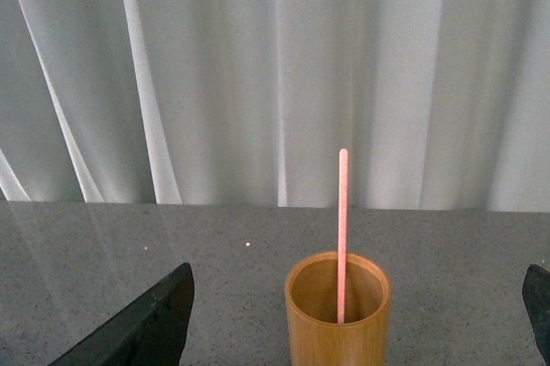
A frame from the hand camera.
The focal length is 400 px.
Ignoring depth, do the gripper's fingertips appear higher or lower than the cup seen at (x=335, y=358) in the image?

Higher.

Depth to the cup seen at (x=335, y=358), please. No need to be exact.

Roughly 12 inches.

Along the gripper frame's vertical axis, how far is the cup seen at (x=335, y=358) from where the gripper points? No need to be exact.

Down 7 inches.

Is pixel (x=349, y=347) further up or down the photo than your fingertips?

Down.

